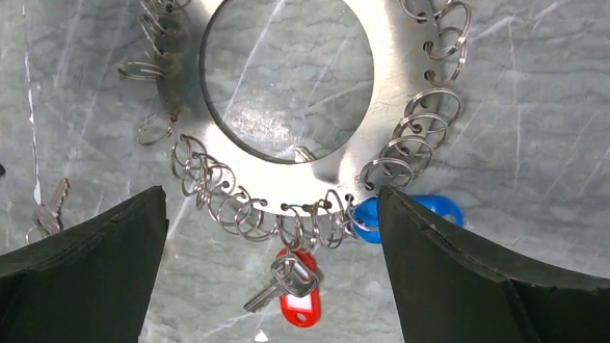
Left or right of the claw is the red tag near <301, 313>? Right, judging by the image.
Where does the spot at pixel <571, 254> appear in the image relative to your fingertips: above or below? The spot at pixel <571, 254> appears below the fingertips in the image.
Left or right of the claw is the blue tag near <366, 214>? Right, judging by the image.
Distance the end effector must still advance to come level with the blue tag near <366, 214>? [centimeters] I'd say 1.6 centimeters.
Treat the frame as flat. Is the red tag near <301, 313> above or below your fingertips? In the frame, the red tag near <301, 313> is below the fingertips.
